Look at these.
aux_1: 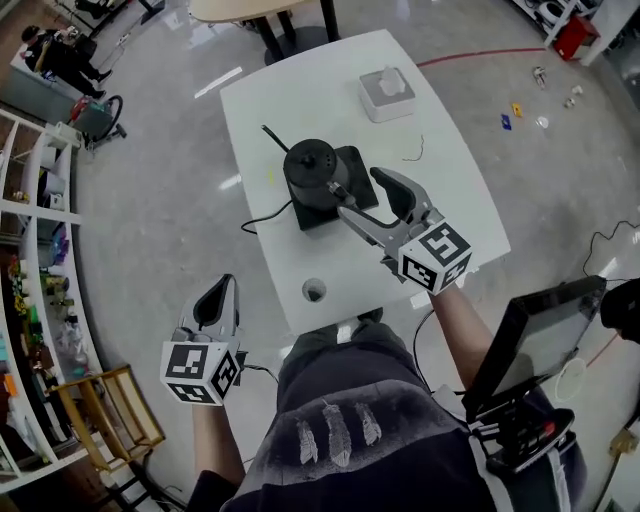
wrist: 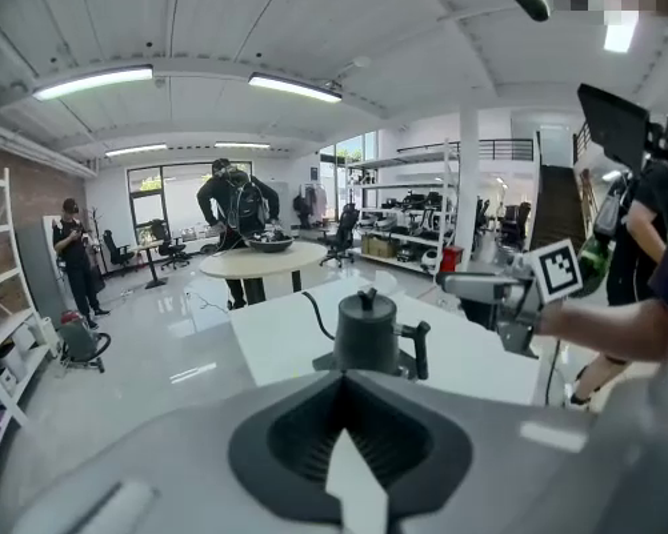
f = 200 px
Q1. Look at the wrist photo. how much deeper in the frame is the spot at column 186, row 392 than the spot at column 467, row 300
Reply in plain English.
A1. My estimate is 2.7 ft.

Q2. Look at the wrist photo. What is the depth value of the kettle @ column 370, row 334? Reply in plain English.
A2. The depth is 1.0 ft.

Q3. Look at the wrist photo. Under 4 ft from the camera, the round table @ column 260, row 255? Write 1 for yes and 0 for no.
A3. 0

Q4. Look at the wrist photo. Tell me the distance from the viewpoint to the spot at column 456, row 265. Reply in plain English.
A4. About 8.6 ft.

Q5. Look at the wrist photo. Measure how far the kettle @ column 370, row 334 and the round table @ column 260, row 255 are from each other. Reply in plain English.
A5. It's about 4.5 ft.

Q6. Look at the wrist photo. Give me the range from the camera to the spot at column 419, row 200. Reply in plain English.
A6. Somewhere near 9.0 ft.

